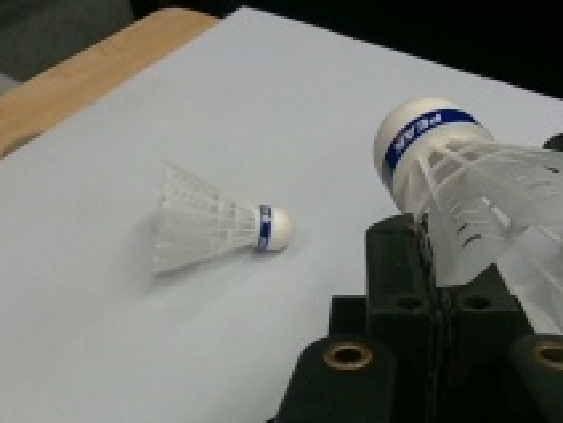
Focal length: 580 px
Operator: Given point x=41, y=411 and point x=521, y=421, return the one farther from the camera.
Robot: Point x=41, y=411
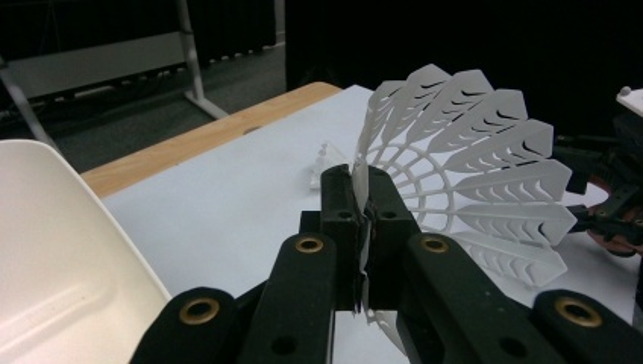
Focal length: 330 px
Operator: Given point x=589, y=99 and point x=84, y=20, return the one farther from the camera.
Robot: Point x=84, y=20
